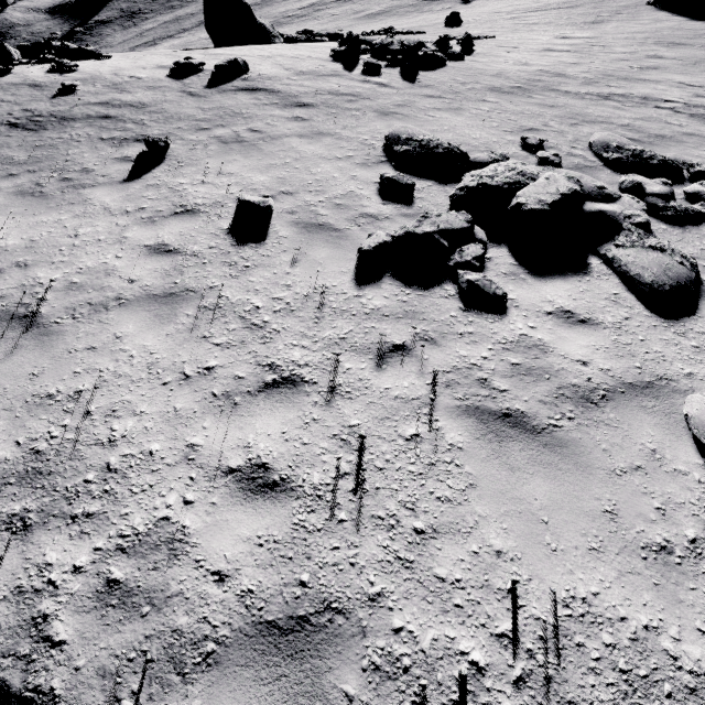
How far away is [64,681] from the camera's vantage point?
91.7 inches

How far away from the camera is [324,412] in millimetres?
3643

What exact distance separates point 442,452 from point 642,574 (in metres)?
1.76

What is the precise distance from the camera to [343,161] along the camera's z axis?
290 inches

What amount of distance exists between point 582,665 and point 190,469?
11.1 ft

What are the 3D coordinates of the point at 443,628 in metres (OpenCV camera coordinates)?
(0.66, 2.00, 2.55)

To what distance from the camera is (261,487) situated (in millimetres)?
3146

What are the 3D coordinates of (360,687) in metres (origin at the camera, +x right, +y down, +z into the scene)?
(0.05, 2.23, 2.35)

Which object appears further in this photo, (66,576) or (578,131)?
(578,131)

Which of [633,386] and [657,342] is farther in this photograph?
[657,342]

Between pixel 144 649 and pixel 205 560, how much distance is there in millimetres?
604

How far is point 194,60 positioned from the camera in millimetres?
11984

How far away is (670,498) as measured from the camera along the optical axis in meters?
3.17

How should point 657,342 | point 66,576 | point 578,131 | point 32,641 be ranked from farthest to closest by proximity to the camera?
point 578,131
point 657,342
point 66,576
point 32,641

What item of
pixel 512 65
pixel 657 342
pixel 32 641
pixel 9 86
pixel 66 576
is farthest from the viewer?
pixel 512 65

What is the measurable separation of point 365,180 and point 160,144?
460cm

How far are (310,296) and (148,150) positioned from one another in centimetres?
651

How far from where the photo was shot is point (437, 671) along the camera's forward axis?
2.41m

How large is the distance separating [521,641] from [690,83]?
17.3 m

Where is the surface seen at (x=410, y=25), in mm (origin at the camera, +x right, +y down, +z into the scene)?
(4445, -25104, 27094)

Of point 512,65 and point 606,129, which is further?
point 512,65

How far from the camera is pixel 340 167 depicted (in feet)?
23.5

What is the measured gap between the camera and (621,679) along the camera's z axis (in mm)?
2422
